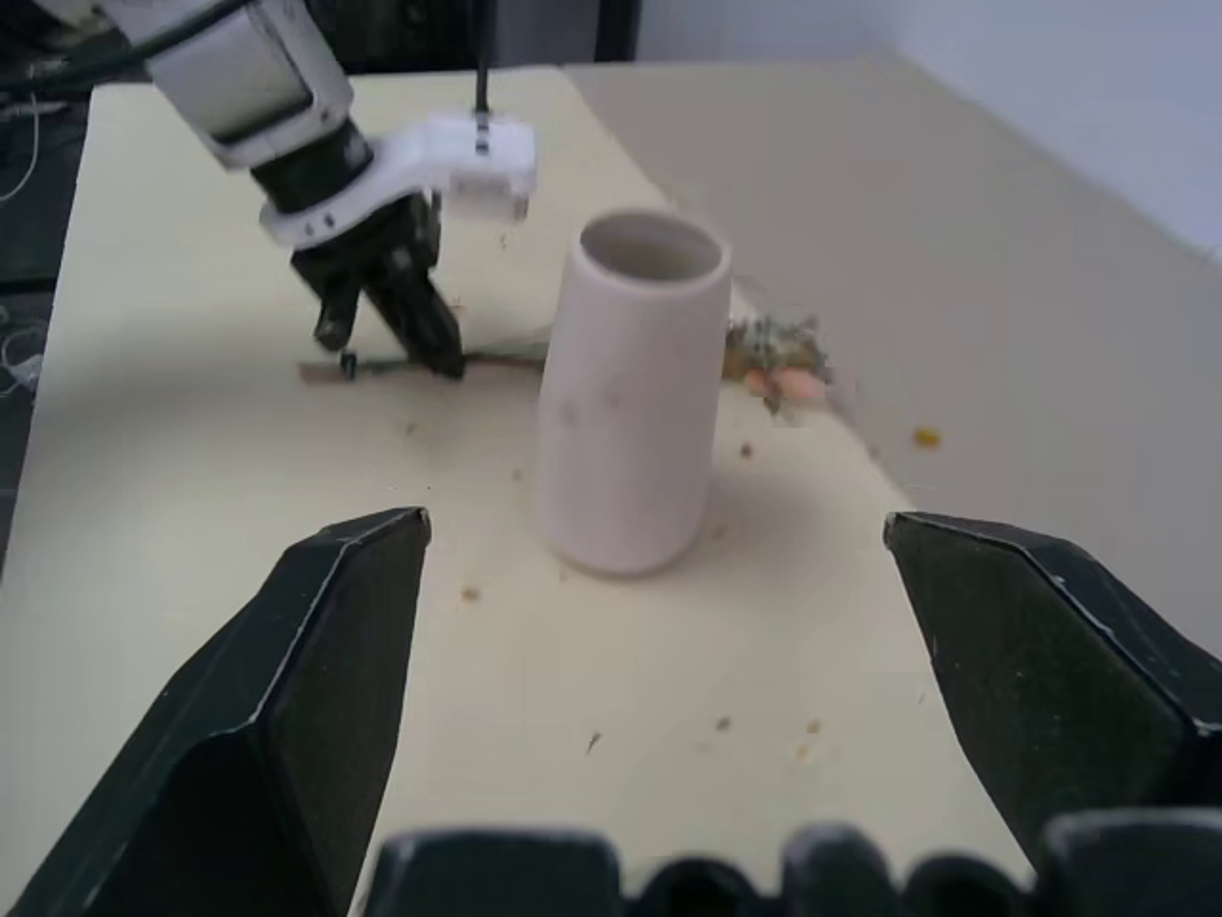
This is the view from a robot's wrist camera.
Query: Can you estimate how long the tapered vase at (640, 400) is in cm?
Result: 14.7
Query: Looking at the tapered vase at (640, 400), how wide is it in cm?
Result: 6.6
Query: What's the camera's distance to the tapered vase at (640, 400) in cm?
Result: 26.6
